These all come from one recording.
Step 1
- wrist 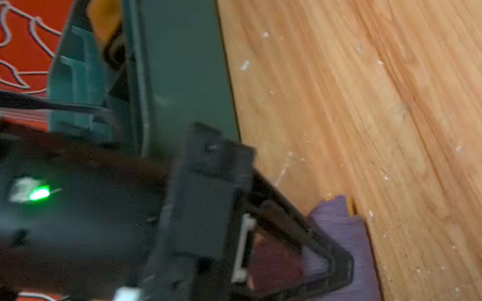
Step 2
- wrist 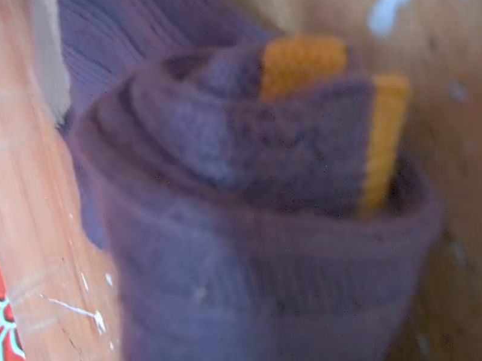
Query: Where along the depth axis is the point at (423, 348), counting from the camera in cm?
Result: 7.1 cm or so.
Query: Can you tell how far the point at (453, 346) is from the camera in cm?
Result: The camera is 6.7 cm from the point at (453, 346).
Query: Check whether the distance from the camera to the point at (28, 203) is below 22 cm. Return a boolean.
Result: false
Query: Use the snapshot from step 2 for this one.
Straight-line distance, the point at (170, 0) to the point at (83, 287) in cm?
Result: Close to 19.3 cm.
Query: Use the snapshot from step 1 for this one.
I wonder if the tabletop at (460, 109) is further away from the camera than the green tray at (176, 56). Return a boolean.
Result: false
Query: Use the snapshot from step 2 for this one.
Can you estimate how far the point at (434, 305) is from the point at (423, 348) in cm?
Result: Best guess: 0.9 cm.
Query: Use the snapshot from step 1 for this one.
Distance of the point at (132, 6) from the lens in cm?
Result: 29.0 cm, roughly.
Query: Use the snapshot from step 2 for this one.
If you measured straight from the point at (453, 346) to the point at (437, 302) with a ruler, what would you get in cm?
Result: 0.7 cm or so.
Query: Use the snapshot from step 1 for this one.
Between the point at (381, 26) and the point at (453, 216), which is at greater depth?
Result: That's the point at (381, 26).
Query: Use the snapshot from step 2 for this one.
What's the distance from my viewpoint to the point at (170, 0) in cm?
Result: I'd estimate 8.0 cm.
